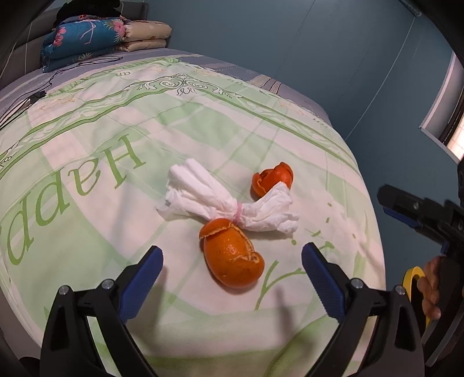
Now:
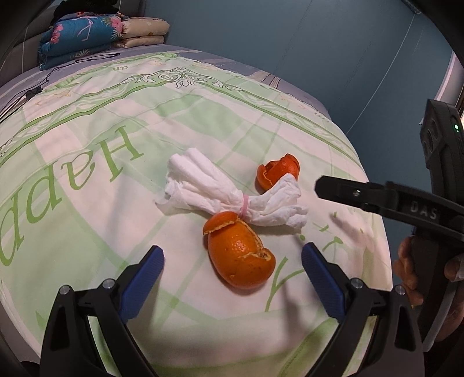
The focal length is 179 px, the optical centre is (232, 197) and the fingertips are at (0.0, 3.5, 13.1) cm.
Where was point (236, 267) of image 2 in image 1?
[227, 268]
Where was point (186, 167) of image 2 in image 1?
[184, 177]
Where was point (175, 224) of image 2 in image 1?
[174, 229]
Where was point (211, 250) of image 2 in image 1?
[206, 253]
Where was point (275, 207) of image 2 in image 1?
[267, 214]
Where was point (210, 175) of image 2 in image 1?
[207, 184]
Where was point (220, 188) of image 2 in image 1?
[215, 196]
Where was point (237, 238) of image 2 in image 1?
[229, 242]
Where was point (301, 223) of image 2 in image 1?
[292, 228]
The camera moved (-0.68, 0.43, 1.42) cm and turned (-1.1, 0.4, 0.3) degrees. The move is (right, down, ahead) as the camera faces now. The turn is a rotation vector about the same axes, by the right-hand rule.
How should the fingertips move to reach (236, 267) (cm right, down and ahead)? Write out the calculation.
In image 1: (227, 268)
Lens distortion: small
With the camera's turn undone = (227, 268) rotated by (1.1, -0.4, -0.3) degrees = (226, 264)
Parallax in x = 226 − 236 = -10 px
Pixels from centre = 226 − 232 = -6 px
Depth = (focal length × move right − pixels from centre × move ahead) ÷ parallax = (179 × (-0.68) − (-6) × 1.42) ÷ (-10) = (-121.72 − (-8.52)) ÷ (-10) = -113.2 ÷ (-10) = 11.3 cm
Right of the camera ≈ 0.3 cm
Down from the camera ≈ 4.7 cm
From the fingertips = (right, down, depth) − fingertips = (0.3, 4.7, 11.3) − (0.0, 3.5, 13.1) = (0.3, 1.2, -1.8) cm
Would the fingertips close on that exact spot? yes
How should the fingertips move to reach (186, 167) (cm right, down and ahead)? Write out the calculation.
In image 1: (184, 177)
Lens distortion: small
With the camera's turn undone = (184, 177) rotated by (1.1, -0.4, -0.3) degrees = (182, 174)
Parallax in y = 174 − 167 = 7 px, too small to triangulate
Depth by eye ≈ 14.9 cm
Right of the camera = (x − centre x) × depth ÷ focal length = (186 − 232) × 14.9 ÷ 179 = -3.8 cm
Down from the camera = (y − centre y) × depth ÷ focal length = (167 − 197) × 14.9 ÷ 179 = -2.5 cm
From the fingertips = (right, down, depth) − fingertips = (-3.8, -2.5, 14.9) − (0.0, 3.5, 13.1) = (-3.8, -6.0, 1.8) cm
Would the fingertips close on that exact spot? no
